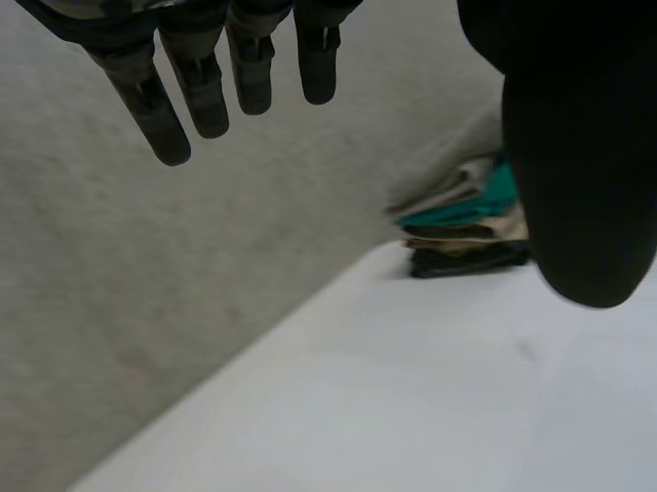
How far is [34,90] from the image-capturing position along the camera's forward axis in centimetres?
58.5

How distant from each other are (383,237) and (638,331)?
727 millimetres

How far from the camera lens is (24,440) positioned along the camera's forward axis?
530 millimetres

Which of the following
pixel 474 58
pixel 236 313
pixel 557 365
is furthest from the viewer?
pixel 474 58

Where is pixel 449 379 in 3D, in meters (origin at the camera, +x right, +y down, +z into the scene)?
(0.124, 0.135, 0.416)

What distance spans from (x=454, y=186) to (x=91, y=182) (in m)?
0.548

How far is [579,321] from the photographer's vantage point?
1.359ft

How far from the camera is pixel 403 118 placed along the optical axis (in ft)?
3.936

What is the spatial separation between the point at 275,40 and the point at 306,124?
198 mm

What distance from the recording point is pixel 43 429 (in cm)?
54.4

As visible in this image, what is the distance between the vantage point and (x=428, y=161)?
0.594 m

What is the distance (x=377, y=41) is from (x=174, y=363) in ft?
3.338

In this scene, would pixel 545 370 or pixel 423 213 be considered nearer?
pixel 545 370

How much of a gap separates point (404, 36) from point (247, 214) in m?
0.863

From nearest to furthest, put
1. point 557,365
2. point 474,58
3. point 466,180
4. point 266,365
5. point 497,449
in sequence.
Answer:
point 497,449, point 557,365, point 466,180, point 266,365, point 474,58

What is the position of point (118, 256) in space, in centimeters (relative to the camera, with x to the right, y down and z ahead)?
(-33.4, 1.2, 63.4)

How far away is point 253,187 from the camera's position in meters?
0.817

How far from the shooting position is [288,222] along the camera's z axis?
34.12 inches

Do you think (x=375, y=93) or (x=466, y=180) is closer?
(x=466, y=180)

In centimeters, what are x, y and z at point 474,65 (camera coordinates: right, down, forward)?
(57.0, -72.5, 157.1)

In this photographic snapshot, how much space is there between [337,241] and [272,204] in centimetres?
19.2

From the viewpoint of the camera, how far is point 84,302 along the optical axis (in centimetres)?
59.5

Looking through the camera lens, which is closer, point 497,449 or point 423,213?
point 497,449
